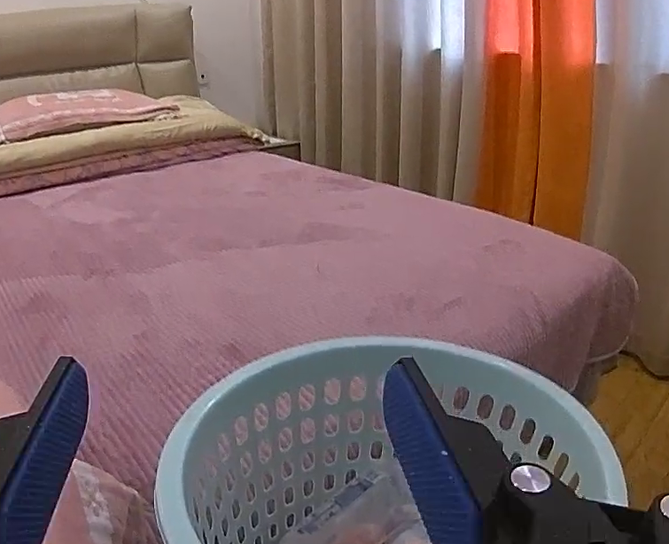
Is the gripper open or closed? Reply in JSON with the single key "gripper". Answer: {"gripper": "open"}
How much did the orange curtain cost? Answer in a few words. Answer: Can't tell from the photo.
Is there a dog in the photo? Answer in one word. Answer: No
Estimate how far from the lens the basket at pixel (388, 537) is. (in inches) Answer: That's 15.5 inches.
